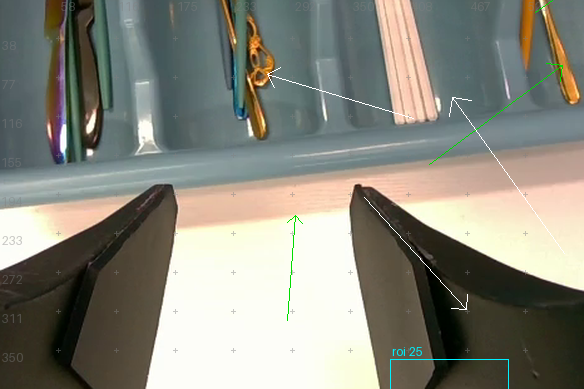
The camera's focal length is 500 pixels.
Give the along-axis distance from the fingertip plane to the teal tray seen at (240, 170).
Roughly 78 mm.
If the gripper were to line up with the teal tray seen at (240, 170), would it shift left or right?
Left.
